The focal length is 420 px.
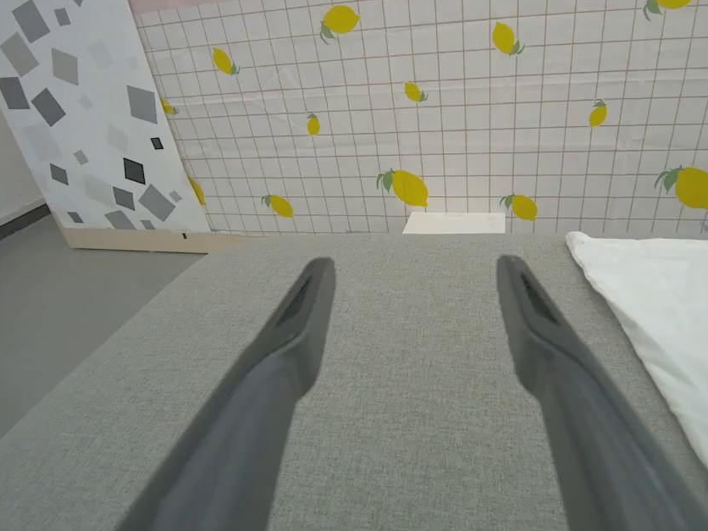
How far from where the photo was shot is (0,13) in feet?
3.359

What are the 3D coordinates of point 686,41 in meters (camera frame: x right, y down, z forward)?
(0.591, -0.399, 0.647)

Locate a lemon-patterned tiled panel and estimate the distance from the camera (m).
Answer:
(453,119), 0.853 m

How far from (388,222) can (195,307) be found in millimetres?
706

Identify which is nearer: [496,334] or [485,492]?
[485,492]

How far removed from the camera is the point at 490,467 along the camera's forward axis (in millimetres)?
203

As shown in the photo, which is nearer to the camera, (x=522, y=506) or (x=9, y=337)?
(x=522, y=506)

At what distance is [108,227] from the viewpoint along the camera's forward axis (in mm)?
1364

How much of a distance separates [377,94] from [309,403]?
2.501 ft

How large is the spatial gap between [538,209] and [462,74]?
0.344 metres

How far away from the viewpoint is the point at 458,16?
29.29 inches

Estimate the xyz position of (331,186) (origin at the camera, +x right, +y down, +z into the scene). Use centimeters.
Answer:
(-5.6, -19.8, 103.7)

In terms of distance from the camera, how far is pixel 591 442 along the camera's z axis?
0.064 metres

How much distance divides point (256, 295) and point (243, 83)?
73.8 cm

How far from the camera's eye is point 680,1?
618mm

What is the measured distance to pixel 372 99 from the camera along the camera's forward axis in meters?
0.882

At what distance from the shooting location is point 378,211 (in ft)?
3.386

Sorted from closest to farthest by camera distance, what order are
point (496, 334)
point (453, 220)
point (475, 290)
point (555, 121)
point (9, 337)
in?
point (496, 334), point (475, 290), point (555, 121), point (453, 220), point (9, 337)
